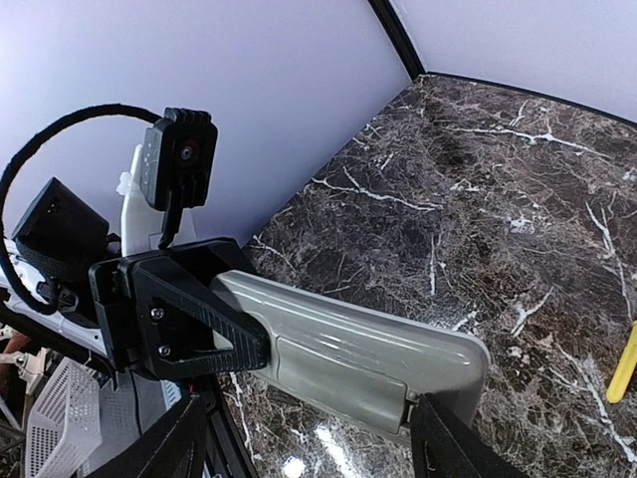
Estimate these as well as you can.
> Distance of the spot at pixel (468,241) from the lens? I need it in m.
0.397
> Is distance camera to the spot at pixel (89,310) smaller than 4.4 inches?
No.
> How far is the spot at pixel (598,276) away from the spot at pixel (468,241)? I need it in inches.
6.7
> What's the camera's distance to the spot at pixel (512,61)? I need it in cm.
46.9
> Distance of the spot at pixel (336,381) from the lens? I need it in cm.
11.6
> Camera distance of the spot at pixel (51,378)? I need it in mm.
670
